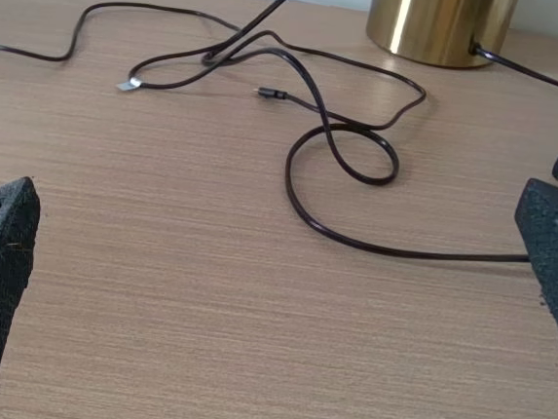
Q: How far is point (141, 371) from me, looking through this camera, in inches?
A: Around 10.1 in.
Q: I'm wondering how far point (275, 81) is from point (14, 61). Use inches.
A: Around 7.8 in.
Q: How far away from the viewer does point (380, 65) sit, in inches?
A: Around 20.7 in.
Q: Has point (167, 46) got more than 35 in of space between it and the camera?
A: No.
Q: Is point (69, 270) farther from the camera than point (443, 95), or is it the other way around?
A: Point (443, 95).
Q: Now find how far point (380, 65) is from point (167, 46). Use inches.
A: Around 7.0 in.
